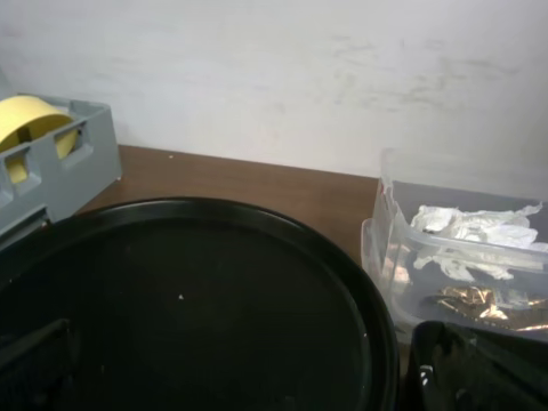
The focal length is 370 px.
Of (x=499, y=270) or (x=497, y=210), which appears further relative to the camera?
(x=497, y=210)

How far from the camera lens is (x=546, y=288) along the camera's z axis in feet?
0.915

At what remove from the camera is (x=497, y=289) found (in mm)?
288

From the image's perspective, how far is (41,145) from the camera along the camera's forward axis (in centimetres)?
37.9

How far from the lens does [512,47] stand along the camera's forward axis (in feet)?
1.645

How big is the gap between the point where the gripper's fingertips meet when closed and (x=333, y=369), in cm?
21.6

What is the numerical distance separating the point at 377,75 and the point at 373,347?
1.281 feet

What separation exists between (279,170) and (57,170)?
0.324 metres

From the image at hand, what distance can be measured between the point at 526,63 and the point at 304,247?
0.396 metres

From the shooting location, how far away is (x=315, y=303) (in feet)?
1.127

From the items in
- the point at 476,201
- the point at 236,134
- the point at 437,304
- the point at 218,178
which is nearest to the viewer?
the point at 437,304

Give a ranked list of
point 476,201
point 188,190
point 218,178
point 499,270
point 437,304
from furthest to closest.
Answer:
point 218,178 → point 188,190 → point 476,201 → point 437,304 → point 499,270

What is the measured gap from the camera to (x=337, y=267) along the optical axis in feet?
1.245

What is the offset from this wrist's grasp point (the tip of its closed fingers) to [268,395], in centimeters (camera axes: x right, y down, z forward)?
(0.1, 9.9, 16.6)

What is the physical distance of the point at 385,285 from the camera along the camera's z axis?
0.326 m

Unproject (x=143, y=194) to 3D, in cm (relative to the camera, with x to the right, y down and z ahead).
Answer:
(-18.1, -1.5, 50.2)

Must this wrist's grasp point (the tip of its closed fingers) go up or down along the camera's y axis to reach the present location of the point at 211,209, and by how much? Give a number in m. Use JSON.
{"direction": "up", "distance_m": 0.030}

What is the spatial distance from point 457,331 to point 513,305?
0.255 m

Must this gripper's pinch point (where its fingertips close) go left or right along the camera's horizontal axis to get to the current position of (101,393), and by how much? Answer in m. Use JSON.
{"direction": "left", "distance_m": 0.114}

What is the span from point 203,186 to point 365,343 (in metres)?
0.323

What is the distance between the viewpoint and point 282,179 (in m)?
0.579

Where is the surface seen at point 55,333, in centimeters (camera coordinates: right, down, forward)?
(-5.0, 2.9, 8.2)

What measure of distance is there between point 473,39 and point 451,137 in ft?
0.445

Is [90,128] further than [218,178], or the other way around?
[218,178]

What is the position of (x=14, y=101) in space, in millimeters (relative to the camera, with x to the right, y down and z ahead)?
(-287, -116, 391)

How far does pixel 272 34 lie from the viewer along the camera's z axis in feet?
1.746

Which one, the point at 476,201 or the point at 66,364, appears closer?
the point at 66,364
